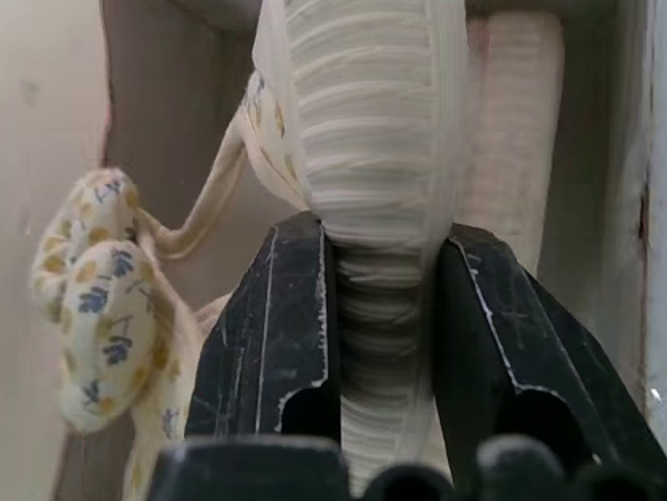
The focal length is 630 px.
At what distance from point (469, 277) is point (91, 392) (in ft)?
0.311

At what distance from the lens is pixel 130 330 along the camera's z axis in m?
0.136

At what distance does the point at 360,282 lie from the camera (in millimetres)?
84

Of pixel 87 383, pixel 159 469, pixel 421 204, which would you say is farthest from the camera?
pixel 87 383

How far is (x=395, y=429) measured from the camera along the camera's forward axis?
9.1cm

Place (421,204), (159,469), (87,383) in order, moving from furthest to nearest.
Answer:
(87,383) → (421,204) → (159,469)

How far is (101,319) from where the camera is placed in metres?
0.132

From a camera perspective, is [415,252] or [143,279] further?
[143,279]

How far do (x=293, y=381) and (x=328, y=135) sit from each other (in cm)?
3.4

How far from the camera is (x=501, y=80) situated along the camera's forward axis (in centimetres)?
16.4

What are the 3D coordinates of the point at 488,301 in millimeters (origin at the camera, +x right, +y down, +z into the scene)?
(17, 6, 70)

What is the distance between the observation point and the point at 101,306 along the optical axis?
5.20 inches

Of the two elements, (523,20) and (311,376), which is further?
(523,20)

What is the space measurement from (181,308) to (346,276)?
0.076 m

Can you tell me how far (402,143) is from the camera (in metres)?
0.078

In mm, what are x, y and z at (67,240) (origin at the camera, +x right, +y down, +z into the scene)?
(-64, -2, 151)

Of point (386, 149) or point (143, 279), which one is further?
point (143, 279)

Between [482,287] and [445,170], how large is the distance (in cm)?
1.6

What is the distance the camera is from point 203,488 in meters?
0.056

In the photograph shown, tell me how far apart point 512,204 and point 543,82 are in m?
0.034

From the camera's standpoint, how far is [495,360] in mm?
66

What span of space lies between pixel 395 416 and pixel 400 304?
0.017 metres

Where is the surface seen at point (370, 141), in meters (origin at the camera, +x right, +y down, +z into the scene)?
(0.005, -0.014, 0.079)
